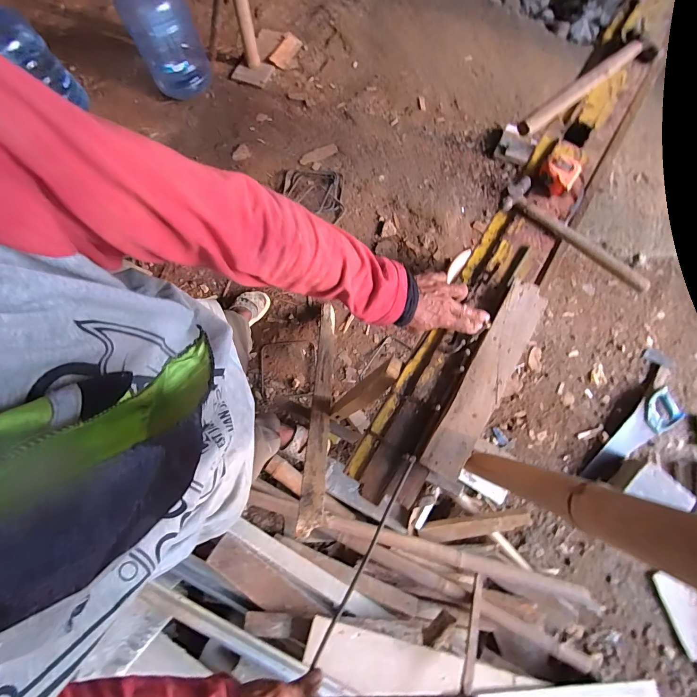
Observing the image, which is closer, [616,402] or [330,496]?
[330,496]

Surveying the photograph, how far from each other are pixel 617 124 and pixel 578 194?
0.19 metres

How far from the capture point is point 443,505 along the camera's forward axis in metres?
1.29

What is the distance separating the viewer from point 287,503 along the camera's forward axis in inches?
46.10

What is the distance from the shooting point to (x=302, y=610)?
1040 mm

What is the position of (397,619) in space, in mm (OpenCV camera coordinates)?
(151, 835, 1067)

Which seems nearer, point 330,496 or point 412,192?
point 330,496

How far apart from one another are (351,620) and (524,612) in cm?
59.6

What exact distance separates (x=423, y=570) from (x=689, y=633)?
0.98 m

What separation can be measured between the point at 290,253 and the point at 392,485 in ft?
1.18

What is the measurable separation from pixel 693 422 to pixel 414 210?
143.6 centimetres

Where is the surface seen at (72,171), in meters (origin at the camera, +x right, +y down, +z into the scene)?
(-0.139, -0.089, 0.174)

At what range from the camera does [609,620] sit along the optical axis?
124.8cm

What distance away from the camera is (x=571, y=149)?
643 mm

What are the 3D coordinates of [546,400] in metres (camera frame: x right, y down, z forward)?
(0.799, 0.209, 1.398)

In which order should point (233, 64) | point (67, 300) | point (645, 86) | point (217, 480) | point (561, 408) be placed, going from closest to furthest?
point (67, 300) → point (217, 480) → point (645, 86) → point (561, 408) → point (233, 64)

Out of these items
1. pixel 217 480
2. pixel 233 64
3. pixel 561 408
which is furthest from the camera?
pixel 233 64

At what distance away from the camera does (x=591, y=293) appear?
4.804ft

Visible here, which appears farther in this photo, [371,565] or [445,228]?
[445,228]

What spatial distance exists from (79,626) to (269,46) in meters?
2.61

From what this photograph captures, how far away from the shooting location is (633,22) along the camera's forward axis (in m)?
0.70

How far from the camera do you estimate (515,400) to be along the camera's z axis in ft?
4.57

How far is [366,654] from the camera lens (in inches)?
38.22
